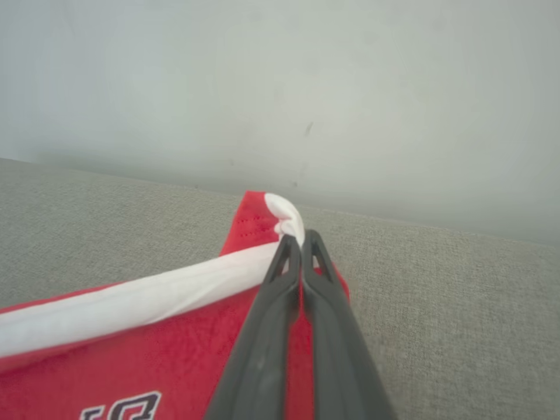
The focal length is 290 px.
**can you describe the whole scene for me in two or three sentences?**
a dark gripper is reaching in from the bottom, with its tips closed at the white edging of a red piece of fabric. the fabric lies on a grey textured surface and has a white band along it, plus part of a white and black print near the bottom. behind it all is a plain pale wall or panel.

**what is distance of the point at (39,37) to the camera
Give it in centimeters. Round it. Don't use digits.**
Thirty-eight centimetres.

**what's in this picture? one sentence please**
a dark gripper is at the white-trimmed edge of a red cloth item on a grey surface, with a pale backdrop behind.

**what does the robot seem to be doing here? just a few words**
gripping or folding some fabric

